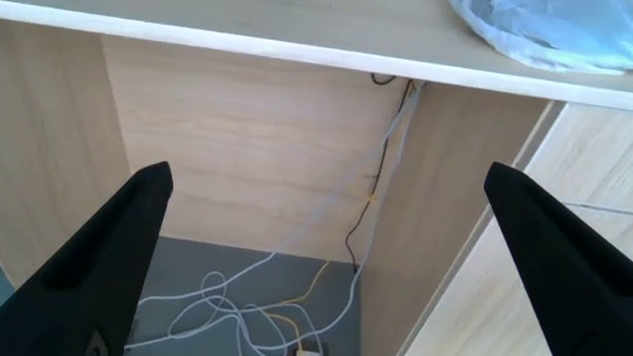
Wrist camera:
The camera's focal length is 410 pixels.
spatial distance the bag near <576, 10> to the spot at pixel <4, 32>: 76.4 cm
measured depth of the bag near <576, 10>: 38.7 cm
depth to the spot at pixel <517, 86>: 38.7 cm
the spot at pixel <555, 124> range from camera: 42.6 cm
the spot at pixel <347, 318> camera range: 119.7 cm
the spot at pixel <269, 261> depth value: 130.8 cm
depth to the spot at pixel <305, 226>: 124.4 cm
